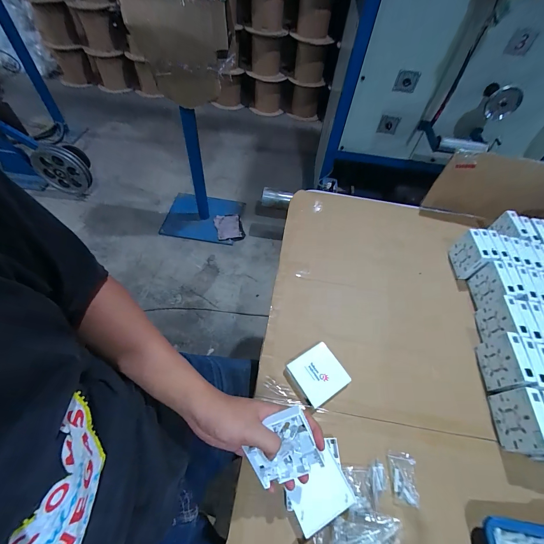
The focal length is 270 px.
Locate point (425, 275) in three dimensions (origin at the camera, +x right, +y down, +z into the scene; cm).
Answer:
(36.7, 0.9, 65.0)

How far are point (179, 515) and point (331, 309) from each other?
42.6 centimetres

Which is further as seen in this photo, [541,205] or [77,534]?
[541,205]

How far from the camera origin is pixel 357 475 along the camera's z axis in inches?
16.42

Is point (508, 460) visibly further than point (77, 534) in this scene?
Yes

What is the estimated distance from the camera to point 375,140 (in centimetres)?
136.2

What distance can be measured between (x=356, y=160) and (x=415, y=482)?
1419 mm

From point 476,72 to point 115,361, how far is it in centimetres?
155.4

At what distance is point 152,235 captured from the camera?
1.622 m

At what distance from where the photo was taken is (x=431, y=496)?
0.415 metres

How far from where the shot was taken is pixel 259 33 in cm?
198.5

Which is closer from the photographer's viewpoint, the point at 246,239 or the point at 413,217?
the point at 413,217

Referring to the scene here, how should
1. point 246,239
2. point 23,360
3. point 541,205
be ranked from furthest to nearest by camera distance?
point 246,239
point 541,205
point 23,360

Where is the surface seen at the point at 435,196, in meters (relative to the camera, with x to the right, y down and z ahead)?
(0.475, -0.219, 0.790)

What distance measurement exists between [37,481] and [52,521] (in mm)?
44

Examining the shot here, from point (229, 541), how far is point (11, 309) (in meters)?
0.401

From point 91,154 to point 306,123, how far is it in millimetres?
1802

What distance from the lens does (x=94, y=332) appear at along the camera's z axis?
0.355m

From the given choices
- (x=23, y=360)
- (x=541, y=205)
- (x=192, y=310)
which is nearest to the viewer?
(x=23, y=360)

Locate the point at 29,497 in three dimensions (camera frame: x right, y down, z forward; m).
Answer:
(-0.156, 0.145, 0.175)

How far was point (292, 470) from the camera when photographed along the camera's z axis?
1.165 feet

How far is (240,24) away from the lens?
204.9 centimetres

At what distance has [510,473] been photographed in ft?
1.421
